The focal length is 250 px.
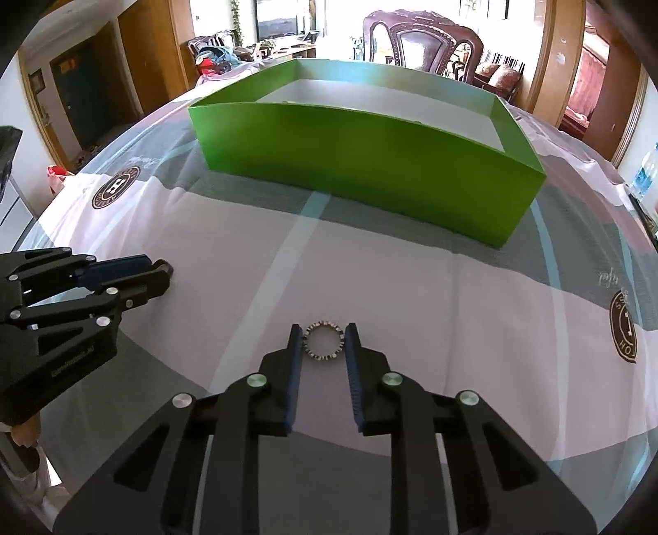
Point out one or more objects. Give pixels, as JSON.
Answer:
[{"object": "silver beaded bracelet", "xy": [323, 340]}, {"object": "carved wooden chair", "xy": [423, 39]}]

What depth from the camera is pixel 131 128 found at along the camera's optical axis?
0.373 metres

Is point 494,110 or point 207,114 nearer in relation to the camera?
point 207,114

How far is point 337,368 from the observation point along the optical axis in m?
0.121

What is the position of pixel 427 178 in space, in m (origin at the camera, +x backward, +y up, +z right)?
(-0.145, 0.057, 0.065)

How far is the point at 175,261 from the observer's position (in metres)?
0.161

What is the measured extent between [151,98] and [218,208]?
4027 mm

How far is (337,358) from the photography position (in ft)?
0.407

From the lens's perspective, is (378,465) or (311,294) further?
(311,294)

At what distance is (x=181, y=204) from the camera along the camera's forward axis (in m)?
0.196

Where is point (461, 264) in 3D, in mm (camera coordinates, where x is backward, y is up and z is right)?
(-155, 3, 92)

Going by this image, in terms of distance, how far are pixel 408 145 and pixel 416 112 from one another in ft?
0.619

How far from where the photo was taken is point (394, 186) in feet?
0.531

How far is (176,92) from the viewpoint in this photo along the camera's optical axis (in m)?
2.216

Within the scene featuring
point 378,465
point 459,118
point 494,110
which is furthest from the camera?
point 459,118

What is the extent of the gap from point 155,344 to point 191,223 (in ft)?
0.330

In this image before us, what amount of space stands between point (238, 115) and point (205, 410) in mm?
185

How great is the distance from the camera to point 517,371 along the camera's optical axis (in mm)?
110
